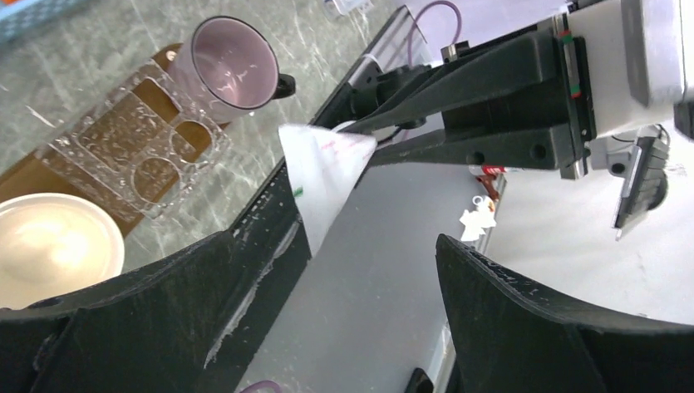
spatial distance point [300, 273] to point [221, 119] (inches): 9
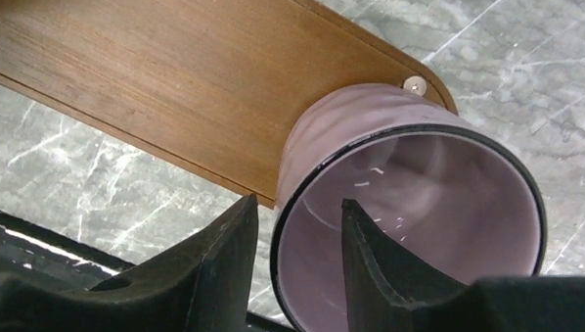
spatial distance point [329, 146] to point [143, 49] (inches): 4
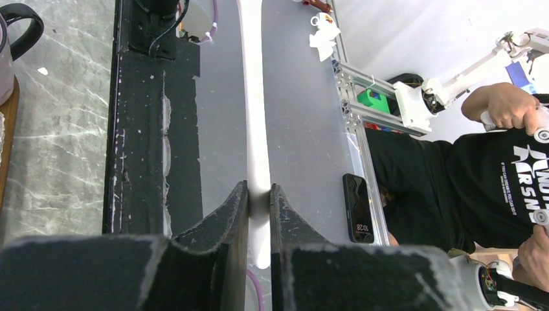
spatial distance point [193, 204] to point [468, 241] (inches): 37
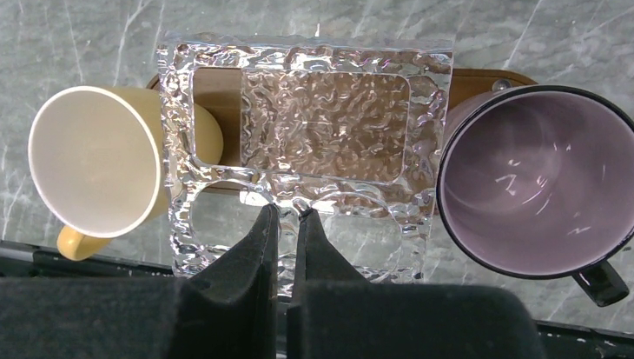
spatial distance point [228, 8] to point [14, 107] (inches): 9
